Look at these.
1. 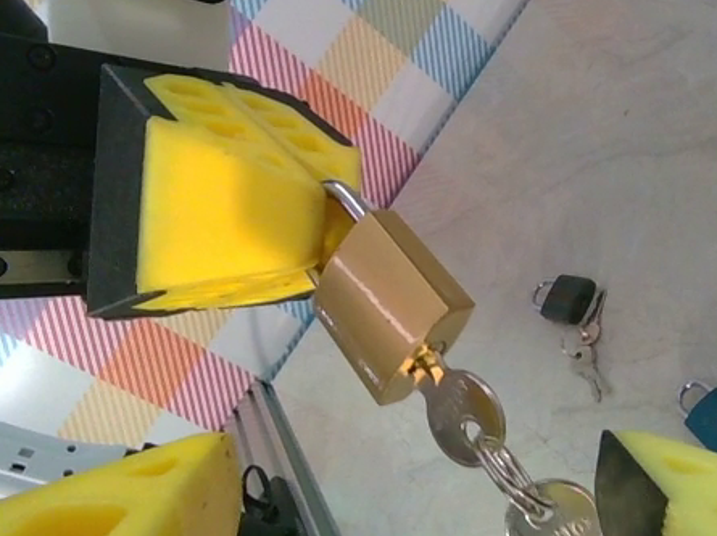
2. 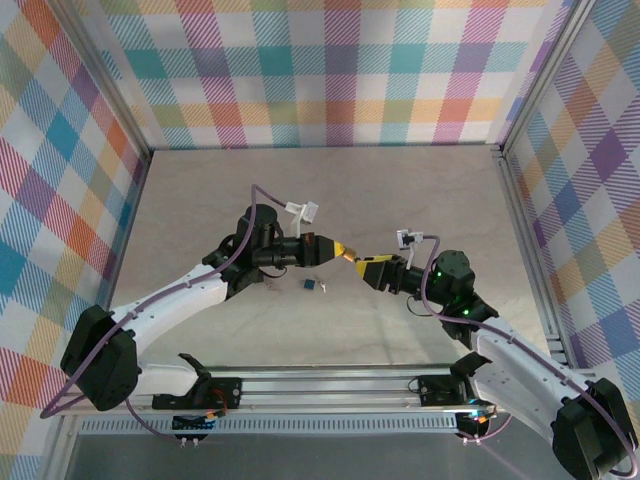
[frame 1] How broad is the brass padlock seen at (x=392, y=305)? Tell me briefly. About 1.1 inches across.
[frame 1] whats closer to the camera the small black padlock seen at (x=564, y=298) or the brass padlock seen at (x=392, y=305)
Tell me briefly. The brass padlock.
